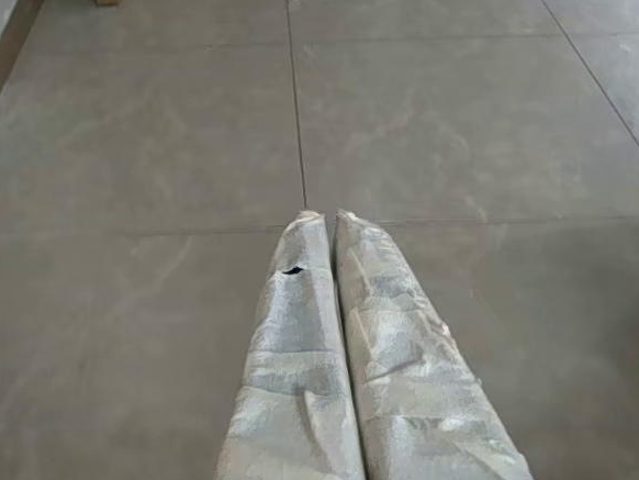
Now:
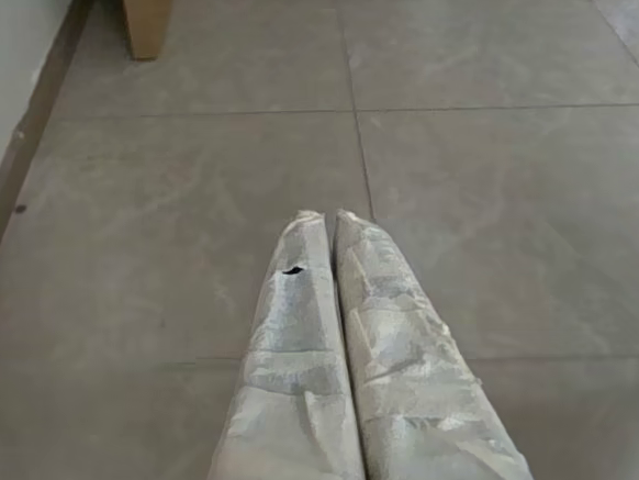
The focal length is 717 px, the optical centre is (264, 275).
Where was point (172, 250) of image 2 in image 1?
[124, 151]
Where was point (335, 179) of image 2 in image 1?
[268, 96]
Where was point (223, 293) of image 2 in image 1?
[165, 181]
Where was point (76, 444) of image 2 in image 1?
[36, 289]
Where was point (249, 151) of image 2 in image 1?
[195, 75]
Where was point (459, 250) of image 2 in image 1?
[369, 147]
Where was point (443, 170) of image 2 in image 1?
[362, 88]
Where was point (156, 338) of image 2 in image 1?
[107, 214]
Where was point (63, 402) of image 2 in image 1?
[26, 261]
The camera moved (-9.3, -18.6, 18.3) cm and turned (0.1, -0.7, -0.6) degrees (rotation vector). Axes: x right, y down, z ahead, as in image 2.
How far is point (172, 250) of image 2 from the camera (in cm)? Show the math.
Same point in image 1: (124, 151)
Lens distortion: small
With the camera's turn undone = (124, 151) rotated by (-0.1, 0.7, 0.6) degrees = (134, 151)
Disparity in y = 151 - 250 = -99 px
Pixels from centre = 151 - 275 = -124 px
Depth = (focal length * move down - pixels from centre * move ahead) / disparity = (717 * (-18.6) - (-124) * 18.3) / (-99) = (-13336.2 - (-2269.2)) / (-99) = -11067 / (-99) = 111.8 cm
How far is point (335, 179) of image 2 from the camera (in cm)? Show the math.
Same point in image 1: (268, 96)
Lens distortion: small
With the camera's turn undone = (268, 96) rotated by (-0.1, 0.7, 0.6) degrees = (279, 97)
Disparity in y = 97 - 179 = -82 px
Pixels from centre = 97 - 275 = -178 px
Depth = (focal length * move down - pixels from centre * move ahead) / disparity = (717 * (-18.6) - (-178) * 18.3) / (-82) = (-13336.2 - (-3257.4)) / (-82) = -10078.8 / (-82) = 122.9 cm
